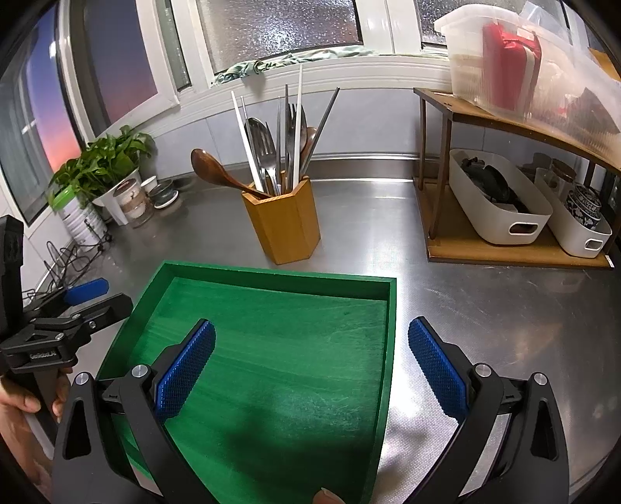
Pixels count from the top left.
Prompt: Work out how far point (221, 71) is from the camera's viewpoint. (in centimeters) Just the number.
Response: 39.9

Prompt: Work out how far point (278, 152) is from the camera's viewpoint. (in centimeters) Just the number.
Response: 30.2

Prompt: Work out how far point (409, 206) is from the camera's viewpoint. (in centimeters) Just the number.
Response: 38.1

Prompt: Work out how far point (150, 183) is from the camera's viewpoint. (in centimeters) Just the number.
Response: 56.3

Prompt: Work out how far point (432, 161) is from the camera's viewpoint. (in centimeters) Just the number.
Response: 40.4

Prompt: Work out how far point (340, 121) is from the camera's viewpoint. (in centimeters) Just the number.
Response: 41.2

